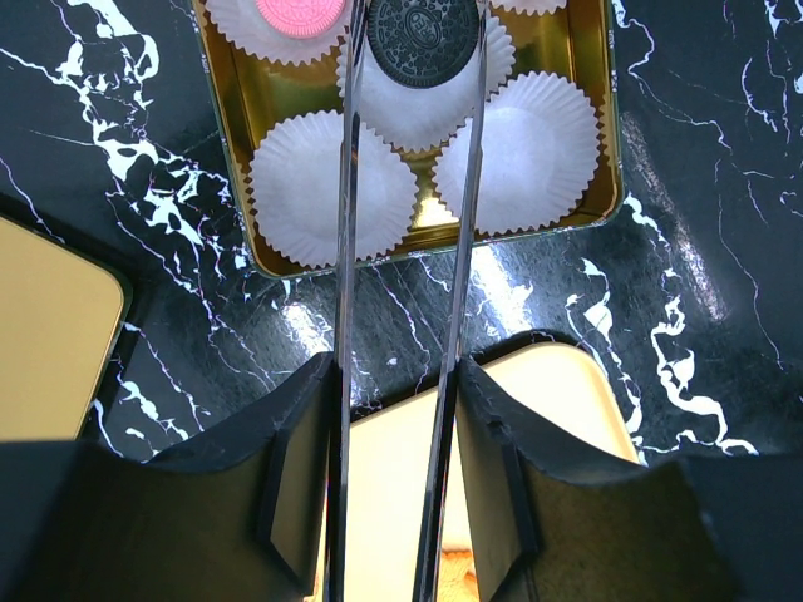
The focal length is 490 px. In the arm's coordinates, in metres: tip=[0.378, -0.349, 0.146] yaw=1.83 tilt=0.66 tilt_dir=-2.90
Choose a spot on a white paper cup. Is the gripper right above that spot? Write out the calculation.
White paper cup: at (428, 100)
Where the gripper would land: (396, 293)
Offset right in the picture ≈ 0.014 m
Offset up in the picture ≈ 0.097 m
Picture right, in the arm's axes = (cos(yaw), sin(yaw)) = (cos(1.83), sin(1.83)) = (-0.256, 0.967)
Picture up, in the arm's axes = (-sin(yaw), cos(yaw)) = (-0.967, -0.256)
Move = offset right * picture right + offset up * picture up = 0.014 * (-0.256, 0.967) + 0.097 * (-0.967, -0.256) = (-0.097, -0.011) m
New position = tip + move = (0.378, -0.349) + (-0.097, -0.011) = (0.281, -0.360) m
Distance to move = sqrt((-0.097)^2 + (-0.011)^2) = 0.098 m
Lined up (within 0.02 m)? 0.098 >= 0.02, so no
